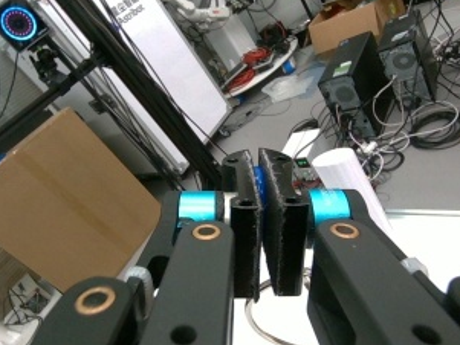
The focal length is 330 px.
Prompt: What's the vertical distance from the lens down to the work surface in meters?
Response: 0.352m.

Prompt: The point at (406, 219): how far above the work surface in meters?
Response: 0.000m.

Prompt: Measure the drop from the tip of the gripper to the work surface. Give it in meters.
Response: 0.295m.

